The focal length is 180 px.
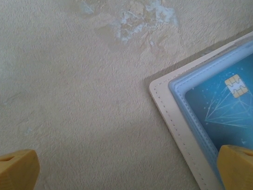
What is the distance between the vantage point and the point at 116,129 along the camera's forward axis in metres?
0.110

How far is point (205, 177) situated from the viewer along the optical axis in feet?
0.344

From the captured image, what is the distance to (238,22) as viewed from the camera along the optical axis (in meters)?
0.116

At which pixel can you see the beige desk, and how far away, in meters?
[71,72], 0.116 meters

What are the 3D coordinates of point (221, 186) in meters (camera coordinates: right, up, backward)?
(0.053, -0.052, -0.103)

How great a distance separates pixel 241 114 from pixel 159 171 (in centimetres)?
5.6

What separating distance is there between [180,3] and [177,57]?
38 millimetres

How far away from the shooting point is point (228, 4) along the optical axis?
11.8 cm

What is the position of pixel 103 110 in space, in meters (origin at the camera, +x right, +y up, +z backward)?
(-0.014, -0.010, -0.112)

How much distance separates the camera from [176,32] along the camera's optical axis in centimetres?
11.7

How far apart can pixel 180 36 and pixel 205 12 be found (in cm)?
2.4

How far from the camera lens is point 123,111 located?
0.366ft

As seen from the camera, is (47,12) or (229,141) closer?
(229,141)

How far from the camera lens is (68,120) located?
0.368 ft

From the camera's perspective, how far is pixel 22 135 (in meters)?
0.112

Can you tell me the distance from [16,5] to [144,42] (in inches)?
3.74
